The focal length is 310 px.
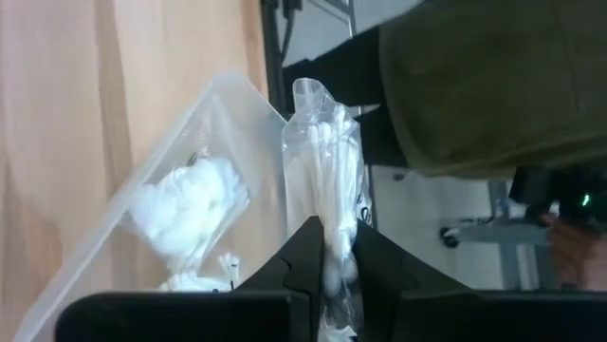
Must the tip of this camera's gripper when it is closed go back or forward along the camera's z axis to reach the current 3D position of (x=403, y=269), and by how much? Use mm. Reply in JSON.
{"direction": "back", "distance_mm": 43}

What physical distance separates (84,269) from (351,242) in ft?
0.59

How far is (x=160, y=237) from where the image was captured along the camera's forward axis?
0.19m

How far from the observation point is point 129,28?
21.7cm

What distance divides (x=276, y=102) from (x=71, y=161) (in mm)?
186

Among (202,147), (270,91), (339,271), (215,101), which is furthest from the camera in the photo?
(270,91)

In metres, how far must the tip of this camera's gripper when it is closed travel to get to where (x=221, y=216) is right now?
0.14

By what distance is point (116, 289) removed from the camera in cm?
19.3

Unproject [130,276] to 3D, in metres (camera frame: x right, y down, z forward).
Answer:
(-0.115, 0.067, 0.200)

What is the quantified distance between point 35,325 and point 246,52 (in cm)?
25.3

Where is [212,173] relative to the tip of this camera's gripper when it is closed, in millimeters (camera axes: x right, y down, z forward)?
(-76, -20, 110)

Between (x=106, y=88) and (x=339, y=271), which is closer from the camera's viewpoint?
(x=339, y=271)

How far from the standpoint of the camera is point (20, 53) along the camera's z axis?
17.3cm

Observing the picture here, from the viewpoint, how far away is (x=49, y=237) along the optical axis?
0.17 meters

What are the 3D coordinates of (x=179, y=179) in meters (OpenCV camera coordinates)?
(-0.083, 0.003, 0.203)

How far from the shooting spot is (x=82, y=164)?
19.0cm

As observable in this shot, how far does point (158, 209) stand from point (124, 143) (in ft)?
0.18

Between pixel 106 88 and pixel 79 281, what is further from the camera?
pixel 106 88

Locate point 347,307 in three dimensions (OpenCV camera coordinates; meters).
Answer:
(0.011, 0.035, 0.080)

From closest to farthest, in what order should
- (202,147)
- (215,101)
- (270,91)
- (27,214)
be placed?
(27,214) → (202,147) → (215,101) → (270,91)

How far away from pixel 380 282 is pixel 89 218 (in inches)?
7.76

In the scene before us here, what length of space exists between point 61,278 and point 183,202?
0.255 feet

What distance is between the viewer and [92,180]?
19.3cm

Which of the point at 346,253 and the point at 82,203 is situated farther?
the point at 82,203

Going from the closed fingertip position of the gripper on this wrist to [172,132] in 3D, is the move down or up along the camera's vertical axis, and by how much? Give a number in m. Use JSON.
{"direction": "up", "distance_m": 0.051}

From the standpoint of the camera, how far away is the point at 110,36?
0.21m

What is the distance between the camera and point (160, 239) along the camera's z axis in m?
0.19
